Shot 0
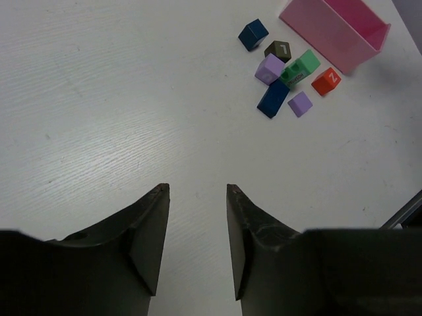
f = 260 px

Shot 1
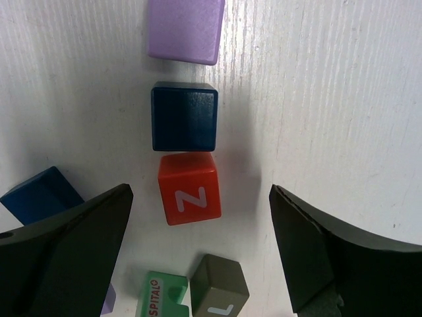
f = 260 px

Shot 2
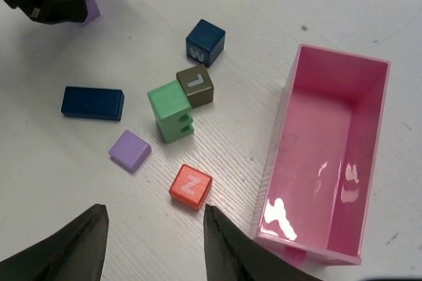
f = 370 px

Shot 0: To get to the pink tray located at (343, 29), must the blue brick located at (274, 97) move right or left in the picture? right
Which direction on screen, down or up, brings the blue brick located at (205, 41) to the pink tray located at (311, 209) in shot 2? down
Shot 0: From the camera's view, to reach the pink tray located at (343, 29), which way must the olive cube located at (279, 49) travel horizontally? right
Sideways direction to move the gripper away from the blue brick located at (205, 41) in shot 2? left
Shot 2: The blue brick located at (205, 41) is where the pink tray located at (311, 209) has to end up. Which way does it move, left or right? left
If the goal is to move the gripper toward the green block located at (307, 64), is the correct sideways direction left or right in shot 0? right
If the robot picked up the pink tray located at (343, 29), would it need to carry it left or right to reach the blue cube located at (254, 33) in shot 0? left
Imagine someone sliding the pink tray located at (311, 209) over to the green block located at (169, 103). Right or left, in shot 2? left
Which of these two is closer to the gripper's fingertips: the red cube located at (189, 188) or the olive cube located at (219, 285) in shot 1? the red cube
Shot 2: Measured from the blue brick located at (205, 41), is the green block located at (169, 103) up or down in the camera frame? down
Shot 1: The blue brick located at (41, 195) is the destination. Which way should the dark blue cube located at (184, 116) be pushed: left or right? left
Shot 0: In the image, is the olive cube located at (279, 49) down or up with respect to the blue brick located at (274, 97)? up
